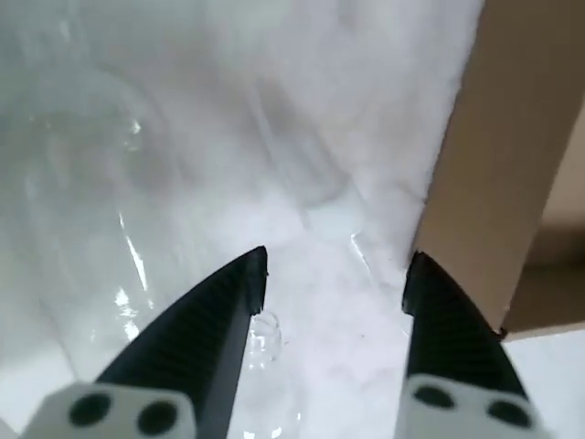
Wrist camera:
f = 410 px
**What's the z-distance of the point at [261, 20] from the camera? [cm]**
Depth: 14.7 cm.

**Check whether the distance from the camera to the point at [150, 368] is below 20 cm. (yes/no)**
yes

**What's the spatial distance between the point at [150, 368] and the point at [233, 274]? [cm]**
4.1 cm or so.

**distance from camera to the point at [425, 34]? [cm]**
17.5 cm.

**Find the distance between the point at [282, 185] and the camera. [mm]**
Looks like 170 mm.

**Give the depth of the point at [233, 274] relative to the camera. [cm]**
12.3 cm or so.

